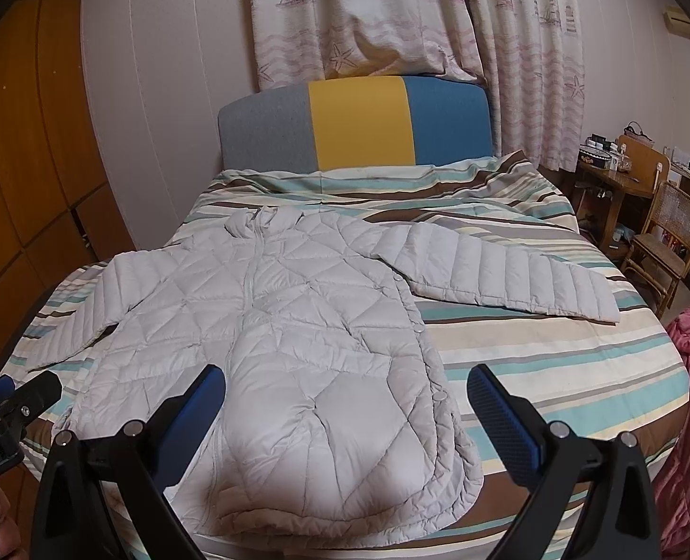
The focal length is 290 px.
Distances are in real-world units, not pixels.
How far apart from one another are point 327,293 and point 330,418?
0.603 feet

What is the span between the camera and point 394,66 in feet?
3.140

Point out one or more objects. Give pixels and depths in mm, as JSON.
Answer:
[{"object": "bed", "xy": [558, 372], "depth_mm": 288}]

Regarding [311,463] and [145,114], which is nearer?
[311,463]

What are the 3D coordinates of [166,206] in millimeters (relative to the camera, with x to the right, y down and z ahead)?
(-1047, -437, 1445)

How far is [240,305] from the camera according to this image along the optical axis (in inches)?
15.97

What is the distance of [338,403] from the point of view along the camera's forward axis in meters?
0.275

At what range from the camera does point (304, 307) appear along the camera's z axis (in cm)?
37.5

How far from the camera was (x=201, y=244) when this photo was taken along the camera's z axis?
56.3 centimetres

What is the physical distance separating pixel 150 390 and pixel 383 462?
28.6cm

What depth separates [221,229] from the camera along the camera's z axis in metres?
0.607

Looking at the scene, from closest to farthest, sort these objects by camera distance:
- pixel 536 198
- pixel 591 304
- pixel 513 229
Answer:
1. pixel 591 304
2. pixel 513 229
3. pixel 536 198

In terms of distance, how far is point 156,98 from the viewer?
106.4 centimetres

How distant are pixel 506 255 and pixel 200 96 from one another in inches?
58.07

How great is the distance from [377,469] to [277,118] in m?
1.141

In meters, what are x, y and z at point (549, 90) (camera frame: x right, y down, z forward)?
(1.010, -0.944, 0.936)

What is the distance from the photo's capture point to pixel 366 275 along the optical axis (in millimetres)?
443

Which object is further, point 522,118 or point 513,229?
point 522,118
